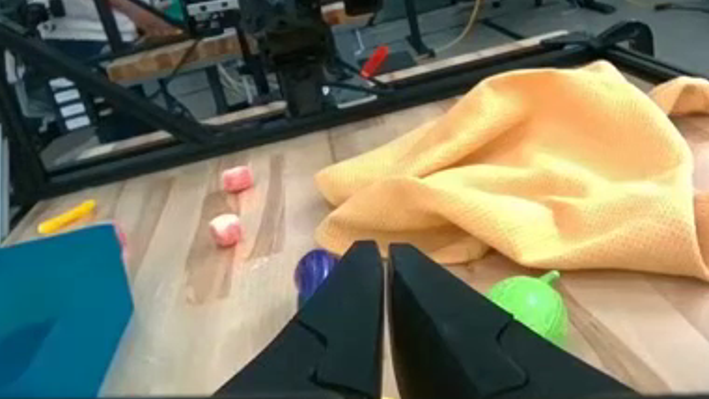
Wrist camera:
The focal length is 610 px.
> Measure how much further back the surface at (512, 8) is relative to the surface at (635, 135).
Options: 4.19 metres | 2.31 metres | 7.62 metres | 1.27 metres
4.19 metres
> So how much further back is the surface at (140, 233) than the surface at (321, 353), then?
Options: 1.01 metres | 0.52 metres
0.52 metres
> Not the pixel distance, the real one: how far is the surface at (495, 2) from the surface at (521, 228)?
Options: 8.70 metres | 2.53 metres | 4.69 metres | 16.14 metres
4.69 metres
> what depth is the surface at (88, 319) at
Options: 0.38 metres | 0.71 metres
0.38 metres
